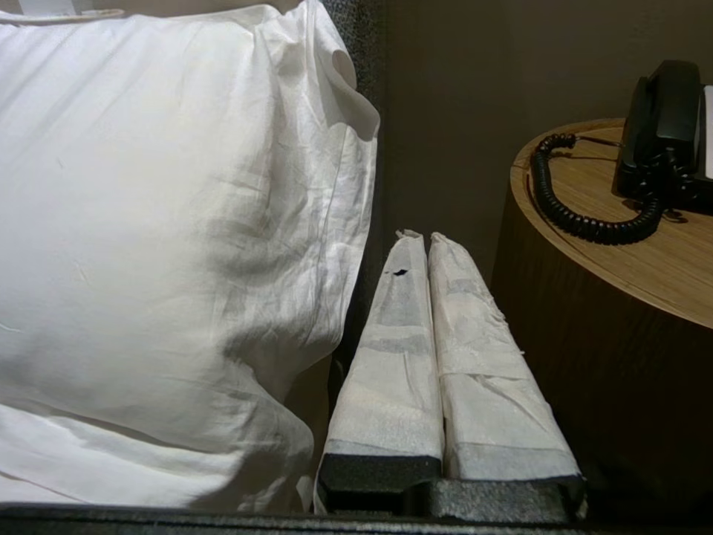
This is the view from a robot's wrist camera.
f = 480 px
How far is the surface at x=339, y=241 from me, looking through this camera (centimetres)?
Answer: Roughly 41.5 centimetres from the viewpoint.
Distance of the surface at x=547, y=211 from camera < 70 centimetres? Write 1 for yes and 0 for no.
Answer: 1
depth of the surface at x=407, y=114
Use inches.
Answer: Approximately 28.6 inches.
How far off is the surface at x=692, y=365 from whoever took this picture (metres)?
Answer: The surface at x=692, y=365 sits about 0.316 metres away.
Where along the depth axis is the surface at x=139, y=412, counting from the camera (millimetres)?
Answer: 258 millimetres.
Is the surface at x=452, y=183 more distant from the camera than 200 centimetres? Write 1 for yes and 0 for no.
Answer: 0
